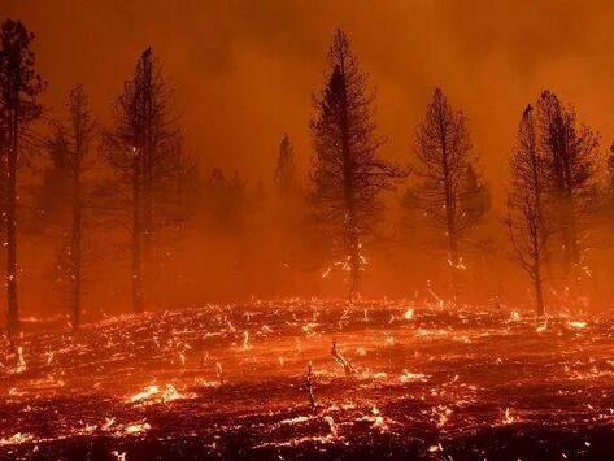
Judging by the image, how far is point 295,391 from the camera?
773 cm

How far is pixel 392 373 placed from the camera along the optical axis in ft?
28.9

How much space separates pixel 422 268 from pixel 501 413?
50995mm

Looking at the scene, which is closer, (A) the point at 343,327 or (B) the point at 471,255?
(A) the point at 343,327

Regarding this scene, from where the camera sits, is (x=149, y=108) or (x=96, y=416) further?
(x=149, y=108)

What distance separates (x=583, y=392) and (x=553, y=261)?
3329cm

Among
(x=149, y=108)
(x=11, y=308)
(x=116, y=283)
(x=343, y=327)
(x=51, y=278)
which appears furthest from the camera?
(x=116, y=283)

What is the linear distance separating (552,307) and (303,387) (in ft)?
84.8

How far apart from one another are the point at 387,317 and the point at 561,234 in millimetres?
19414

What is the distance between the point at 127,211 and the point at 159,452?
84.4 ft

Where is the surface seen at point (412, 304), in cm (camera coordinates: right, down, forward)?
(384, 270, 2095)

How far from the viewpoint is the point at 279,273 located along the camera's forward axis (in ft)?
173

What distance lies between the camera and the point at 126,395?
26.3 feet

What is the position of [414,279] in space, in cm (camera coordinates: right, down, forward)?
(1042, 477, 5543)

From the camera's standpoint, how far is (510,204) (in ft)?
73.5

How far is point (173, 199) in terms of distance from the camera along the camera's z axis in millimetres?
43041

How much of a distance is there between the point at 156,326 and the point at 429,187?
22592mm

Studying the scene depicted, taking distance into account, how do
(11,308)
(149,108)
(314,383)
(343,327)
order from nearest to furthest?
(314,383) < (343,327) < (11,308) < (149,108)

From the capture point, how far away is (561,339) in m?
11.5

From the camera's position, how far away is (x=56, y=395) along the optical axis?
8.34 metres

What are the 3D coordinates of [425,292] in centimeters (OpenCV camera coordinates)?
(1058, 558, 5134)

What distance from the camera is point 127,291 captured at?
49.0 meters

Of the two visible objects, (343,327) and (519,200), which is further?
(519,200)
